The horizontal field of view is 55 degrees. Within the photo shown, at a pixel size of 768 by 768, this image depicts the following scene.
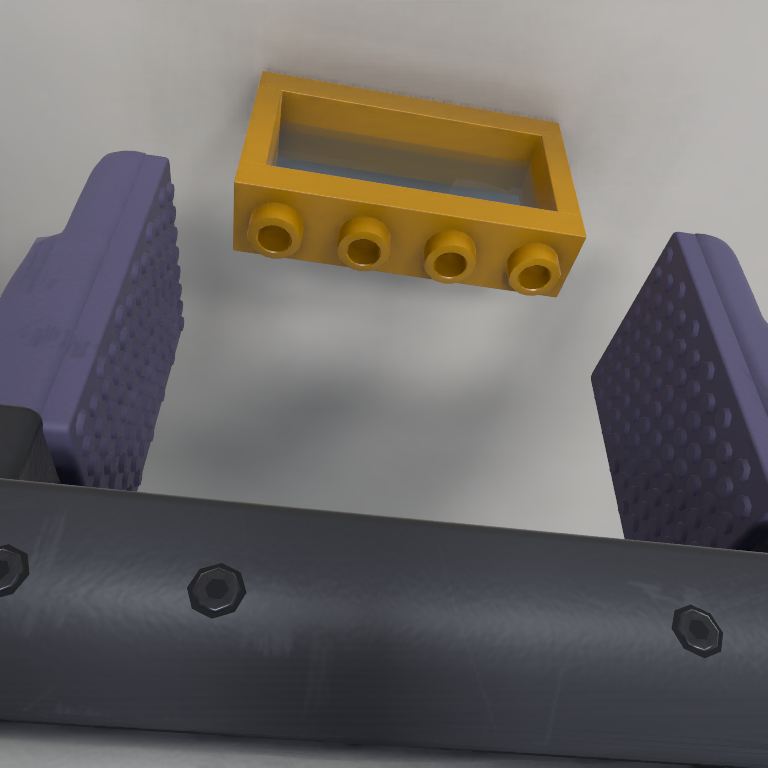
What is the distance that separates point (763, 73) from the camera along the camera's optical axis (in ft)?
0.485

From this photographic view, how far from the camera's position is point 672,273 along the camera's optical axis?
11.9 centimetres

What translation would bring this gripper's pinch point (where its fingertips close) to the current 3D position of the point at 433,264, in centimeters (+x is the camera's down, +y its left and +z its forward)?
(-0.3, -0.4, 0.3)

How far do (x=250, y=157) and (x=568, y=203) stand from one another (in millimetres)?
60

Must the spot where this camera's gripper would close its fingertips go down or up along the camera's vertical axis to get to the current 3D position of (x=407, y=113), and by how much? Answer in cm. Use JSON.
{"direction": "up", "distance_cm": 3.7}

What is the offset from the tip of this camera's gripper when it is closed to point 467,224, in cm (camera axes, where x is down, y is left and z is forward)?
(-1.0, -1.0, 0.1)

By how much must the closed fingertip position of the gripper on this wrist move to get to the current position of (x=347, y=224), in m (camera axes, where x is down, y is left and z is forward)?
(-0.010, 0.011, 0.000)

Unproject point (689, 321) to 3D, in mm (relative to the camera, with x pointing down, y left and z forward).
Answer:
(-9, -46, 110)

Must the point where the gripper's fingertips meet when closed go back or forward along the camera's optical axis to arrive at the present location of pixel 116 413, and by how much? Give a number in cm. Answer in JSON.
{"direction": "back", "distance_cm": 3.5}

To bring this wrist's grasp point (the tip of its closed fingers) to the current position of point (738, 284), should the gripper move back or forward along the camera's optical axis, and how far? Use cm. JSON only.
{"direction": "back", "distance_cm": 1.8}

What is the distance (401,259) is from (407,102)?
38 mm

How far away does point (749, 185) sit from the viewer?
16.8 centimetres

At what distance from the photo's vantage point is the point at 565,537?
0.232 feet

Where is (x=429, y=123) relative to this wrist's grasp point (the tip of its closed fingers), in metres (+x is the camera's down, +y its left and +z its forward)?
(-0.036, -0.005, 0.021)

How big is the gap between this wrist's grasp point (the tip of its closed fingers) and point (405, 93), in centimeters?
4.8

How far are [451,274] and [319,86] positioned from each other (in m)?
0.050

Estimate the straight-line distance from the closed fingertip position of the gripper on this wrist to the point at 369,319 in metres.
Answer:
0.075

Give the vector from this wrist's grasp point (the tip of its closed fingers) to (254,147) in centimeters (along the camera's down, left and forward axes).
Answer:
(-2.5, 2.8, 0.2)

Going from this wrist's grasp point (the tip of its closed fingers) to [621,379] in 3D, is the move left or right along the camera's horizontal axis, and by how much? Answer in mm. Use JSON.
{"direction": "right", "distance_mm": 38}

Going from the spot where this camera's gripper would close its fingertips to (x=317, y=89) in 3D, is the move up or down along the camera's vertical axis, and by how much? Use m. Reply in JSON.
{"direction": "up", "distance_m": 0.042}
